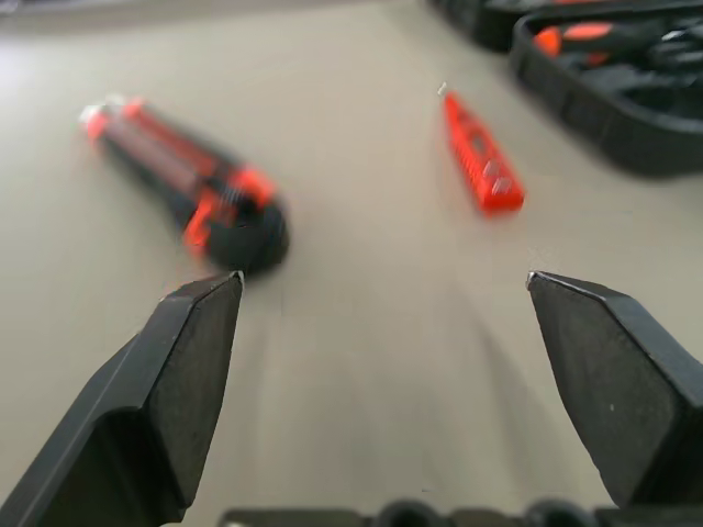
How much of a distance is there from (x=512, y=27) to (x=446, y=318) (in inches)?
8.27

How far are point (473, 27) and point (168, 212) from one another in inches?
8.75

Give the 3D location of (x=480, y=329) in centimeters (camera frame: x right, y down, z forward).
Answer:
(4.0, 2.0, 13.3)

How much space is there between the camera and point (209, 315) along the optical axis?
0.081 m

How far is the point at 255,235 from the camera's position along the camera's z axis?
0.485 ft

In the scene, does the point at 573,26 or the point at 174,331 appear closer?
the point at 174,331

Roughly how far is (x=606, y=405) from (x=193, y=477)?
7.0 cm

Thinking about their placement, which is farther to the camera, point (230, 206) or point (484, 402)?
point (230, 206)

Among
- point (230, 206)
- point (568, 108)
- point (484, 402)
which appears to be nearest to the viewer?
point (484, 402)

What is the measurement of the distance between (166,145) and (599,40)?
22.8cm

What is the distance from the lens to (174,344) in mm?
66

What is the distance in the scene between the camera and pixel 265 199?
0.155m

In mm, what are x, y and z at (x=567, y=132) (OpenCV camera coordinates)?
(106, -65, 211)

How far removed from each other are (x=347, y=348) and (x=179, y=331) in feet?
0.217

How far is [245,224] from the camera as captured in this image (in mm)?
149

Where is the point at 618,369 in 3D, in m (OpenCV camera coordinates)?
(0.044, 0.017, 0.070)

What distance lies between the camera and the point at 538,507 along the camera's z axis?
54mm

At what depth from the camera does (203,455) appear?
0.249 ft

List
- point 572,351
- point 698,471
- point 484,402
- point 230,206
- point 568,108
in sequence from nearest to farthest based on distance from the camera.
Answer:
point 698,471 → point 572,351 → point 484,402 → point 230,206 → point 568,108

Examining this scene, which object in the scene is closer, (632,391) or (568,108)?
(632,391)

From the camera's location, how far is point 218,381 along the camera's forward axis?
0.278 ft

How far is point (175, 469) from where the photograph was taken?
0.064 m

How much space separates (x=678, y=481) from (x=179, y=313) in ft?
0.260
